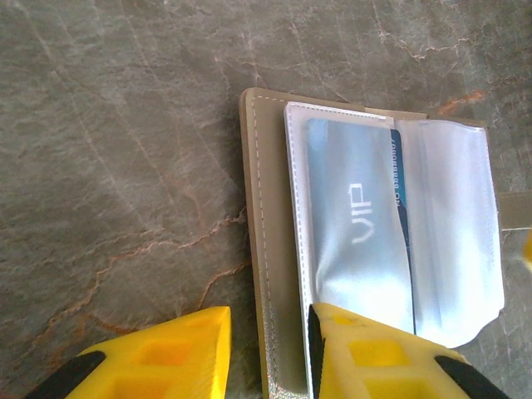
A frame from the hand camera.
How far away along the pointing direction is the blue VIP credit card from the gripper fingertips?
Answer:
Approximately 2.3 inches
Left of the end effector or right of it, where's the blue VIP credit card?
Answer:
Right
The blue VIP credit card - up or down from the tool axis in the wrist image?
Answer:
Up
